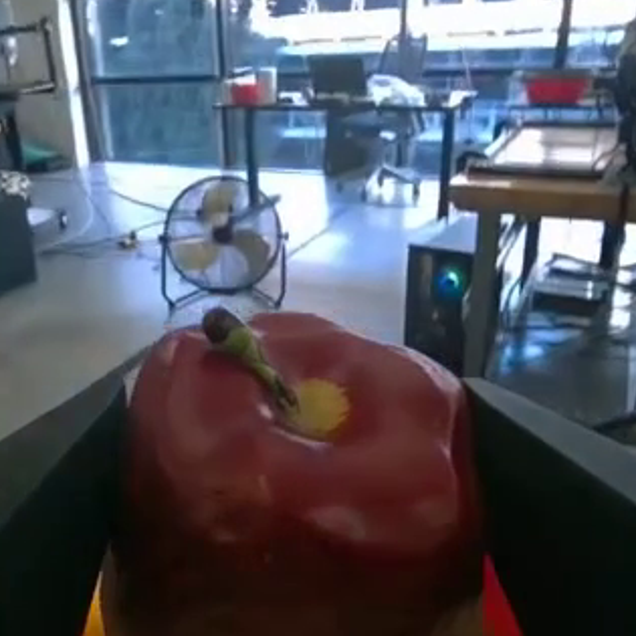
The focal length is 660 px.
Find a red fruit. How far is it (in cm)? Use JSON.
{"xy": [297, 548], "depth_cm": 8.0}
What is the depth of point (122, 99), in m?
5.070
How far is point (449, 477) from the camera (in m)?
0.087
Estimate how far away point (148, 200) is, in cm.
455.3
